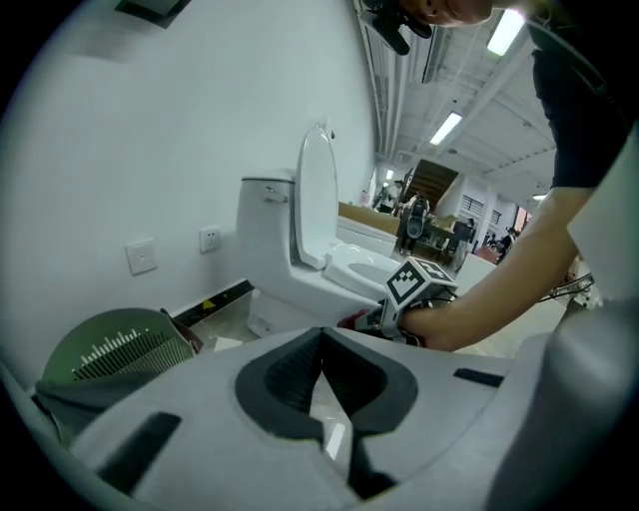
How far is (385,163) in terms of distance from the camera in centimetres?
417.0

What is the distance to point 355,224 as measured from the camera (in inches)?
47.49

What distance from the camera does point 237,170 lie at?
0.519 metres

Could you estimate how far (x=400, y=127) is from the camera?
2515mm

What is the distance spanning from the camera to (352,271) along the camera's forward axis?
378 mm

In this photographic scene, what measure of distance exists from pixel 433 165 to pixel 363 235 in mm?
4441

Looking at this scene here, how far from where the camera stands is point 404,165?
3.935m

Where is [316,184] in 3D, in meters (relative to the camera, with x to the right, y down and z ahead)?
(-0.008, -0.217, 0.445)

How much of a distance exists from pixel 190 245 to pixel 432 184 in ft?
18.546

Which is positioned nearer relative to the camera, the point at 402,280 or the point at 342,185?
the point at 402,280

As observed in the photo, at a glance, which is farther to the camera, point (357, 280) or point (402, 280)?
point (357, 280)

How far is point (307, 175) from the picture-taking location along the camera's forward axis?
37.4 cm

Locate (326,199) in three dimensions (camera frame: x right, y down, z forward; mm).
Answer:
(32, -206, 547)

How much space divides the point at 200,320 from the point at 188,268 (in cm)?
26.7

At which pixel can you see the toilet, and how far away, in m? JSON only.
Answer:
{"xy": [299, 250], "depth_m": 0.399}

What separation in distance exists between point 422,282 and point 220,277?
0.738 metres

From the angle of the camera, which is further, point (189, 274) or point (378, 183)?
point (378, 183)

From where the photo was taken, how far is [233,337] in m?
0.538
